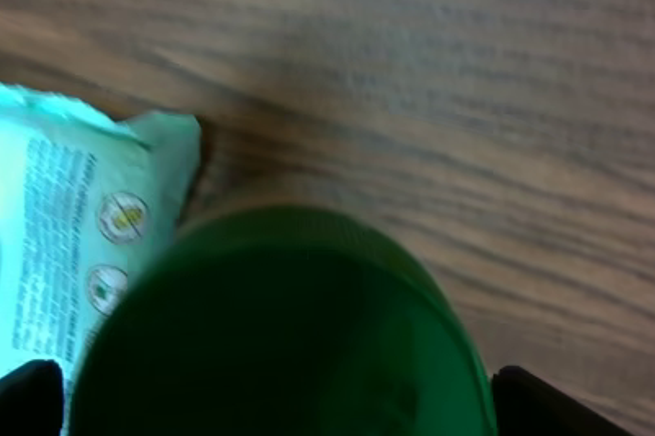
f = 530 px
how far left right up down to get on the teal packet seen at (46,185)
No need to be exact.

left: 6 cm; up: 2 cm

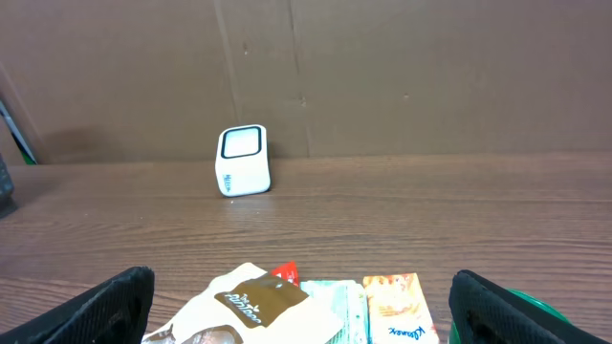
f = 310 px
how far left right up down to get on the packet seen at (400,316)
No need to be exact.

right: 8 cm; down: 15 cm

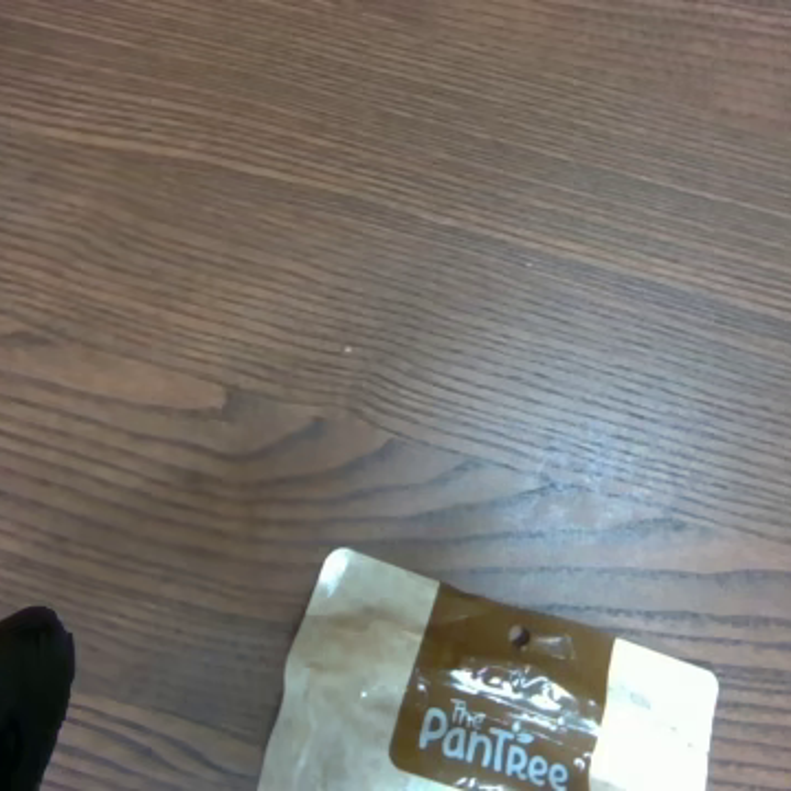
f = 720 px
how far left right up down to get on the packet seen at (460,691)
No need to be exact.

right: 1 cm; down: 13 cm

